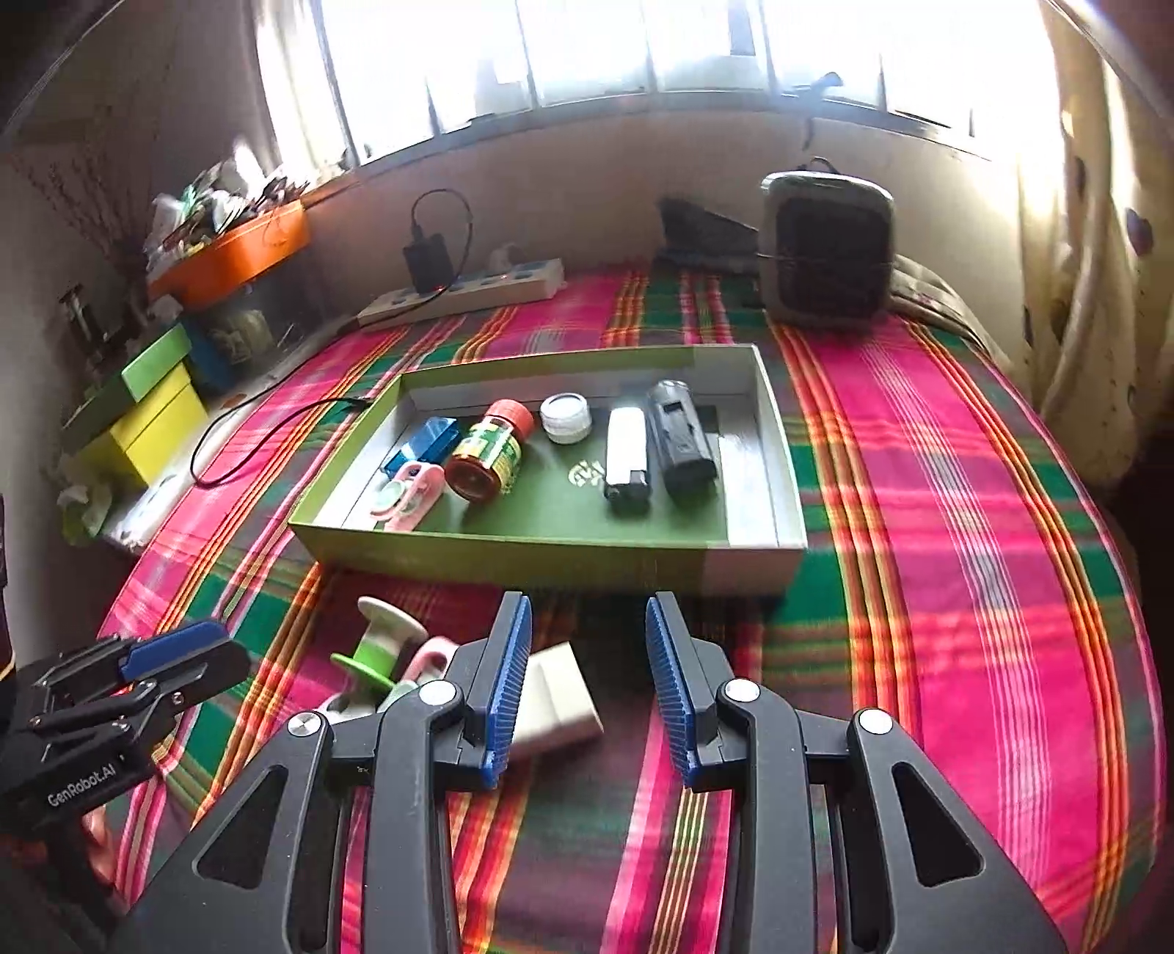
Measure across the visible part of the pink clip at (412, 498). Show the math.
True size ≈ 2.5 cm
Opposite edges: (391, 481), (428, 510)
Size in the image = √((428 − 391)² + (510 − 481)²) = 47 px
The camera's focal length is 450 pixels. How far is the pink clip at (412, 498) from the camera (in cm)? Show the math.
Depth = focal length × true size ÷ size in the image = 450 × 2.5 ÷ 47 = 23.9 cm
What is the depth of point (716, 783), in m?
0.07
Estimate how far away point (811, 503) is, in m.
0.20
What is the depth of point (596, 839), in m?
0.12
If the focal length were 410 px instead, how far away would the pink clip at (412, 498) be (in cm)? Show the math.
Depth = focal length × true size ÷ size in the image = 410 × 2.5 ÷ 47 = 21.8 cm
